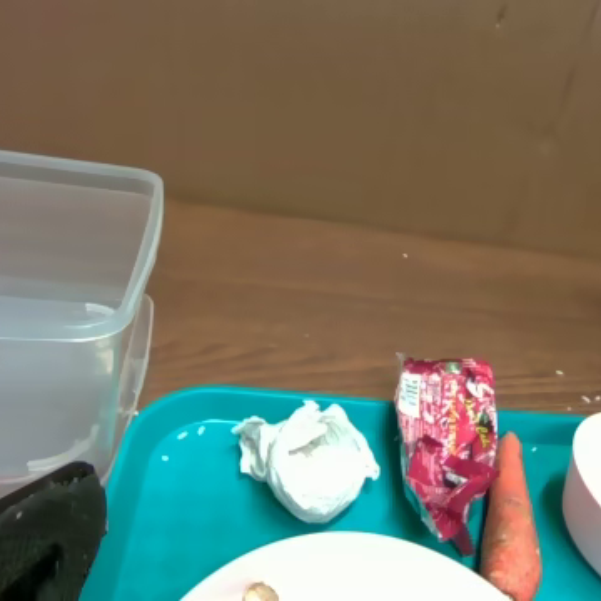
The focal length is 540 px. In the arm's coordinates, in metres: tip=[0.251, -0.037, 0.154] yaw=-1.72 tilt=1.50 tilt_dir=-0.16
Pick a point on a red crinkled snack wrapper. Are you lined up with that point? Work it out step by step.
Red crinkled snack wrapper: at (446, 394)
Where the gripper would land, going straight down: below the image
Error right in the image ≈ 0.086 m
Error up in the image ≈ 0.204 m
Image right, in the arm's axes = (cos(yaw), sin(yaw)) = (cos(-1.72), sin(-1.72)) = (-0.149, -0.989)
Image up, in the arm's axes = (-sin(yaw), cos(yaw)) = (0.989, -0.149)
Move = error right · image right + error up · image up = 0.086 · (-0.149, -0.989) + 0.204 · (0.989, -0.149) = (0.189, -0.115) m
Goal = tip + move = (0.251, -0.037) + (0.189, -0.115) = (0.440, -0.152) m
Length of the move = √(0.189² + (-0.115)²) = 0.221 m
Lined up (within 0.02 m)? 0.221 ≥ 0.02, so no
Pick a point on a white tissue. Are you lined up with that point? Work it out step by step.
White tissue: at (304, 453)
Where the gripper would land, going straight down: below the image
Error right in the image ≈ 0.001 m
Error up in the image ≈ 0.139 m
Image right, in the arm's axes = (cos(yaw), sin(yaw)) = (cos(-1.72), sin(-1.72)) = (-0.149, -0.989)
Image up, in the arm's axes = (-sin(yaw), cos(yaw)) = (0.989, -0.149)
Move = error right · image right + error up · image up = 0.001 · (-0.149, -0.989) + 0.139 · (0.989, -0.149) = (0.137, -0.022) m
Goal = tip + move = (0.251, -0.037) + (0.137, -0.022) = (0.388, -0.059) m
Length of the move = √(0.137² + (-0.022)²) = 0.139 m
Lined up (within 0.02 m)? 0.139 ≥ 0.02, so no
